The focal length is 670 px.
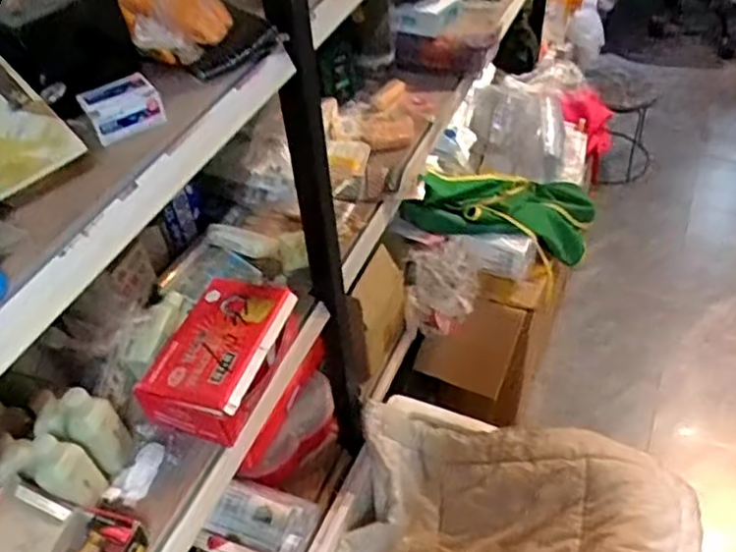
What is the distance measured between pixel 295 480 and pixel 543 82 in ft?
4.317

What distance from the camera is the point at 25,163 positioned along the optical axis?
43.1cm

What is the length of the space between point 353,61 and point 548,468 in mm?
786

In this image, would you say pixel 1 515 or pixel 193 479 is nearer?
pixel 1 515

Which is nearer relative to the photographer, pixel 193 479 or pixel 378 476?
pixel 193 479

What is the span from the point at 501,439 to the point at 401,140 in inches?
20.98

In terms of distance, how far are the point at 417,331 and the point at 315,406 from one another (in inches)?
11.10

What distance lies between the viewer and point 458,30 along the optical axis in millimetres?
1251

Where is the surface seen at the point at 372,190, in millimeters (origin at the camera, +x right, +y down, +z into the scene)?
(8, -134, 1039)

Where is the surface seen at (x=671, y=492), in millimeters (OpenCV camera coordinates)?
(494, 353, 1085)

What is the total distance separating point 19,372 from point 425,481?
28.12 inches

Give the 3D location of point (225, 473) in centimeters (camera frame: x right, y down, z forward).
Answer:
(-15.5, 21.5, 72.5)

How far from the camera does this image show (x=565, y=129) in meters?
1.856

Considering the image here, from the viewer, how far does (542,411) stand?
1983 mm

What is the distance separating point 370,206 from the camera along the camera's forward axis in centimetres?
101.5

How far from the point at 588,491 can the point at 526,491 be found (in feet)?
0.324

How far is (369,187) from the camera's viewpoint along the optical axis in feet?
3.419

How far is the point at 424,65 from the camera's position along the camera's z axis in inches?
53.78

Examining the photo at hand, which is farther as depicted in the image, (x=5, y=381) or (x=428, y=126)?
(x=428, y=126)

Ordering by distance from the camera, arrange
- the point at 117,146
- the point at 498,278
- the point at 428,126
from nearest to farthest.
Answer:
the point at 117,146 < the point at 428,126 < the point at 498,278

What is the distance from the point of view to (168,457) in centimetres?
71.8

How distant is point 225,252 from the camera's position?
902mm

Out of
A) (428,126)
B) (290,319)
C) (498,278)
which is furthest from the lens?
(498,278)
